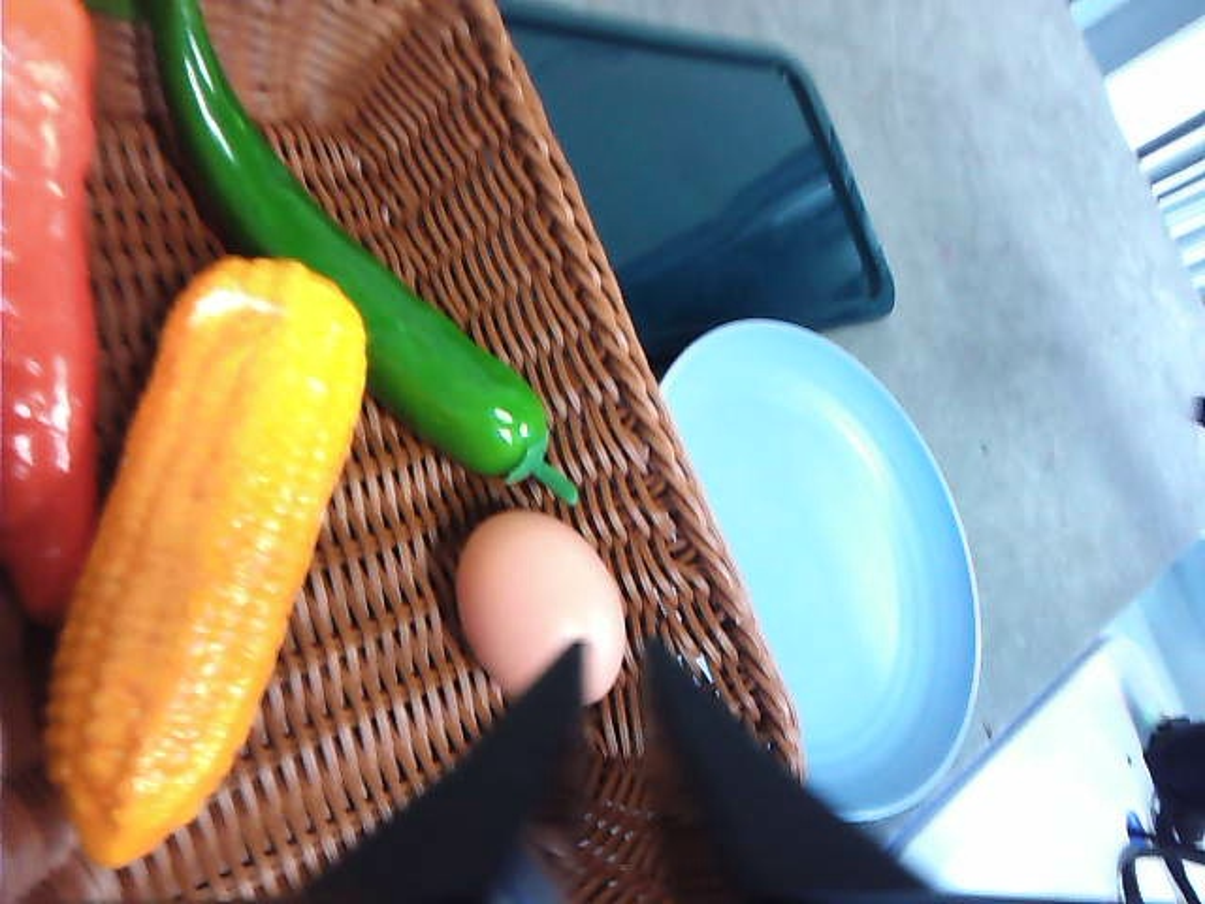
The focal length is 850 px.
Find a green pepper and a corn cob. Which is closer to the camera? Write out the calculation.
Green pepper: pixel (377, 321), depth ≈ 24.0 cm
Corn cob: pixel (208, 547), depth ≈ 17.7 cm
Compare the depths: 17.7 < 24.0
Closer: corn cob
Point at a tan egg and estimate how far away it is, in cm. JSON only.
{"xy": [541, 603], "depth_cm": 23.1}
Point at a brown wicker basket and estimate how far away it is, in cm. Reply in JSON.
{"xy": [471, 226], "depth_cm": 27.6}
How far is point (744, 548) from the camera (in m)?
0.353
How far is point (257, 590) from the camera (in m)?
0.181
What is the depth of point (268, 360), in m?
0.196
